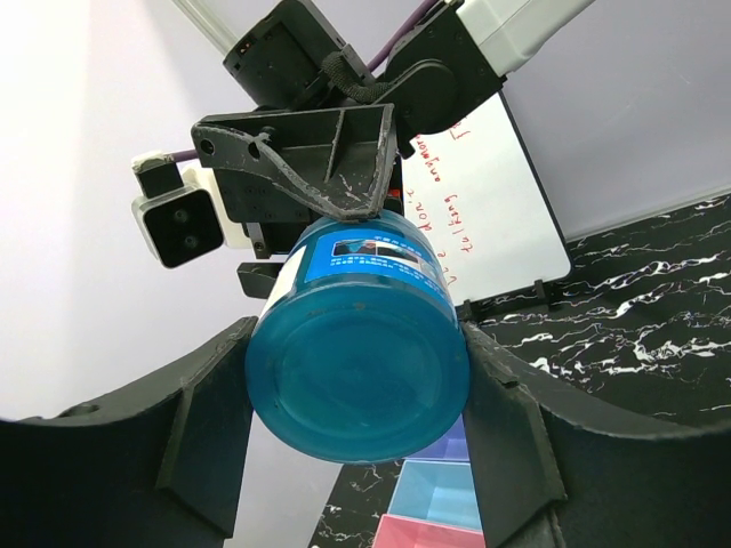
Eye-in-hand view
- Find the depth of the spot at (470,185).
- approximately 29.8 in
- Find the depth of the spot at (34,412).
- approximately 20.8 in
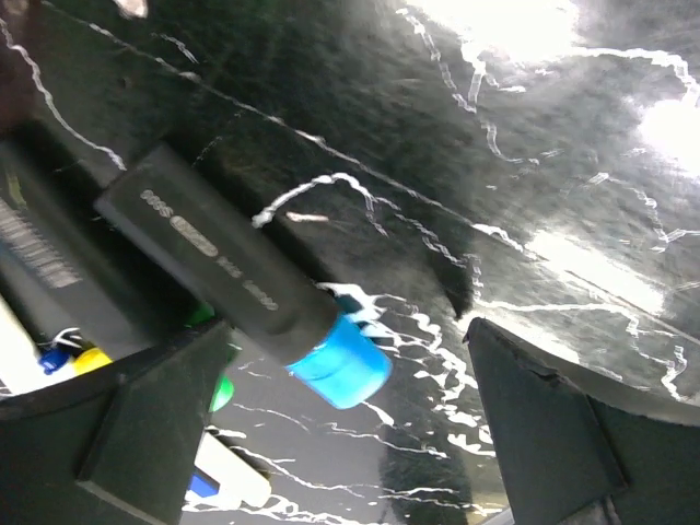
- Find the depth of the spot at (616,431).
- approximately 2.6 in
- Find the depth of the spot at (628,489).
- approximately 2.6 in
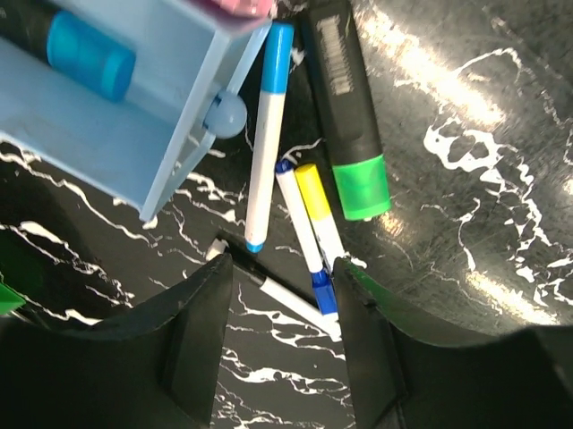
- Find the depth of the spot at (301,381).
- approximately 10.9 in
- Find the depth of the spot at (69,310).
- approximately 10.1 in
